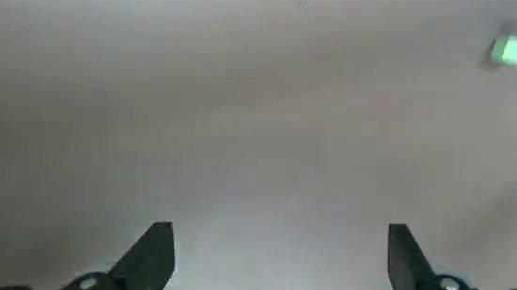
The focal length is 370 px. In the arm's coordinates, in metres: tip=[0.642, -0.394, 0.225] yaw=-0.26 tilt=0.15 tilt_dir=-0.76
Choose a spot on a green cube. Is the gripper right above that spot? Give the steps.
Green cube: pixel (509, 50)
Spot straight below the gripper: (268, 118)
Gap right in the image ≈ 0.249 m
Gap up in the image ≈ 0.066 m
Image right, in the arm's axes = (cos(yaw), sin(yaw)) = (cos(-0.26), sin(-0.26)) = (0.966, -0.257)
Image up, in the arm's axes = (-sin(yaw), cos(yaw)) = (0.257, 0.966)
Move = gap right * image right + gap up * image up = 0.249 * (0.966, -0.257) + 0.066 * (0.257, 0.966) = (0.257, 0.000) m
New position = tip + move = (0.642, -0.394) + (0.257, 0.000) = (0.899, -0.394) m
Distance to move = sqrt(0.257^2 + 0.000^2) = 0.257 m
Lined up (within 0.02 m)? 0.257 >= 0.02, so no
